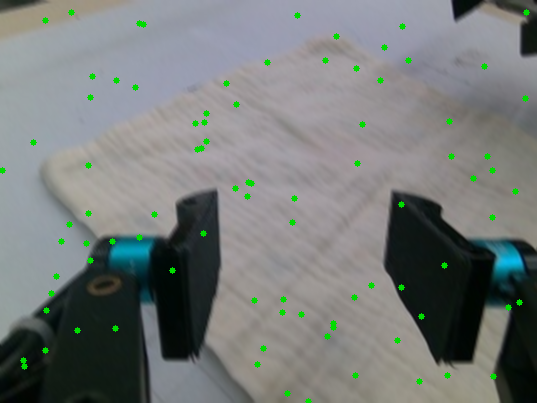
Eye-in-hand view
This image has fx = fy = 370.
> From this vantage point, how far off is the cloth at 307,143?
25.9 cm
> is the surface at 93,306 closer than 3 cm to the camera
no
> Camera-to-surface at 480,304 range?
7.0 cm
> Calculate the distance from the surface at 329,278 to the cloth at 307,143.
10.6 cm
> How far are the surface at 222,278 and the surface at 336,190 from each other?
9.4 cm
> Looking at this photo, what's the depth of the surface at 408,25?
41.2 cm
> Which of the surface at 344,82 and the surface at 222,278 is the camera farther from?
the surface at 344,82
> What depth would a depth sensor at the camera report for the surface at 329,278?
19.1 cm
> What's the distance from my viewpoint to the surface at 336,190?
23.2 cm
